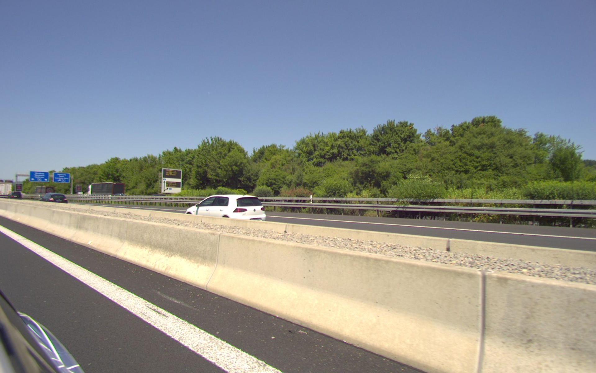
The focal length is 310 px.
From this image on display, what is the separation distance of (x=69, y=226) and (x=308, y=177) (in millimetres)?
42353

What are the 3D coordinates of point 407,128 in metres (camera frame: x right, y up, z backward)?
(17.55, 8.52, -47.62)

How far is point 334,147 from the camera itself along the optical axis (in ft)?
177

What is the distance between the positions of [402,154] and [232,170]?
105 ft

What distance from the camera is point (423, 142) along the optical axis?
52.9 meters

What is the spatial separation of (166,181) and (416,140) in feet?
182

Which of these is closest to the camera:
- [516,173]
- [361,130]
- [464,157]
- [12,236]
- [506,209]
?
[12,236]

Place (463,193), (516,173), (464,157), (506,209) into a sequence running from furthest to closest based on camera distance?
(464,157) > (516,173) > (463,193) > (506,209)

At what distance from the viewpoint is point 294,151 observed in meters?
62.2

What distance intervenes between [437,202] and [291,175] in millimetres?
40545

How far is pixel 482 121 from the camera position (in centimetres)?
4315

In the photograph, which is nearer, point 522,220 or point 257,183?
point 522,220

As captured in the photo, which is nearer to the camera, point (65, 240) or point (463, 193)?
point (65, 240)

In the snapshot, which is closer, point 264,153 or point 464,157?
point 464,157

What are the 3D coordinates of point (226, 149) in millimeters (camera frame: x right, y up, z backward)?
(-15273, 7851, -70218)

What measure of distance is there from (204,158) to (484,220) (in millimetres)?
61806

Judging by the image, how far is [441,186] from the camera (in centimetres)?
1824

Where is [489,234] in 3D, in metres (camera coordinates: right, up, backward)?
(7.13, -1.72, -11.25)

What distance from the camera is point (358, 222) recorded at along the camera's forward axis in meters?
16.1

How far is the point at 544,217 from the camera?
1514cm

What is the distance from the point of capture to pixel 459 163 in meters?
38.6

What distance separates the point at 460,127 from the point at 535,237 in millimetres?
39628

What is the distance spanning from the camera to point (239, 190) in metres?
59.0
